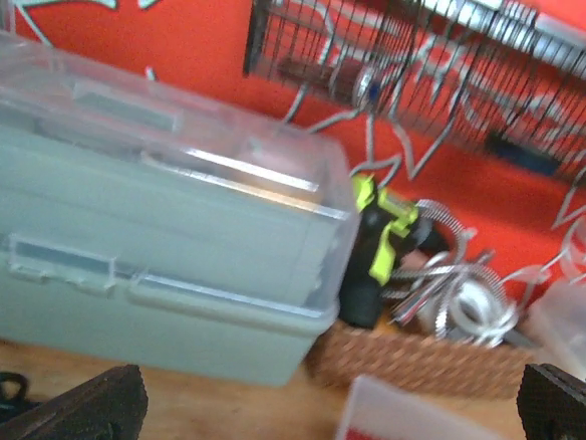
1. How far is the wicker basket at pixel (413, 362) displaced sideways from the gripper fingers? Measure in centimeters. Leave out the unit. Count right as positive.
+8.7
2. Measure the sideways offset of the grey toolbox at pixel (179, 225) from the jaws. Measure in centimeters. Leave out the unit. Use signs: + is right.
-11.4
3. How much more forward travel do the fingers need to be level with the wicker basket at pixel (413, 362)? Measure in centimeters. Leave out the unit.
24.8
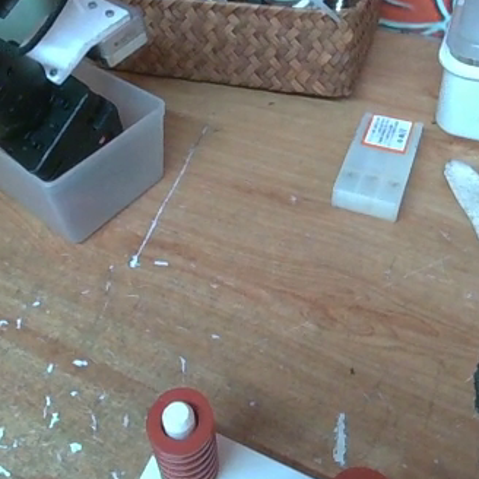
4. How far is the narrower red coil at pixel (189, 465) displaced sideways from the gripper fingers? Measure in centimeters. Leave out the unit. Positive means right.
-1.0
5. How much more forward travel do the fingers need to be level with the narrower red coil at pixel (189, 465)? Measure in centimeters. Leave out the unit.
8.7
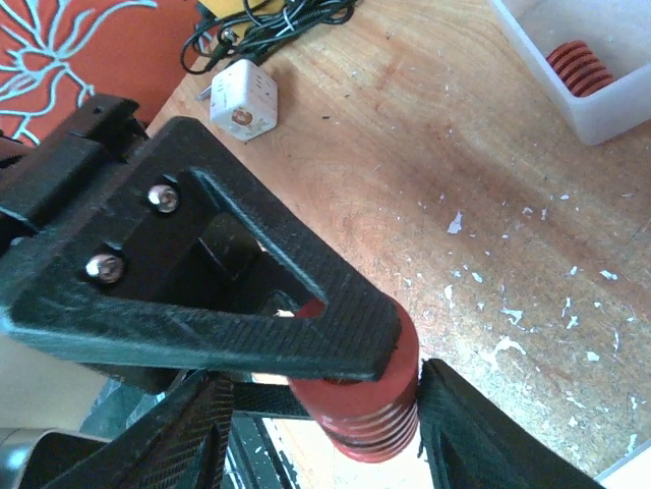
6. How far is the narrower red coil at pixel (369, 418) displaced sideways from the gripper fingers? Measure in centimeters. Leave out the unit. Count right as positive.
+0.9
